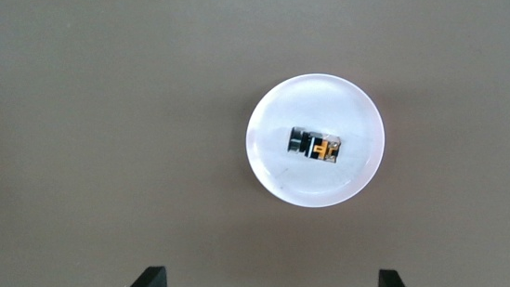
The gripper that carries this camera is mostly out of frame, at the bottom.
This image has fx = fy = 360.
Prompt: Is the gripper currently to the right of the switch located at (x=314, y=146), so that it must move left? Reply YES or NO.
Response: NO.

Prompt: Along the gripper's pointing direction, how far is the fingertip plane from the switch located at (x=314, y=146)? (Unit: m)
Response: 0.306m.

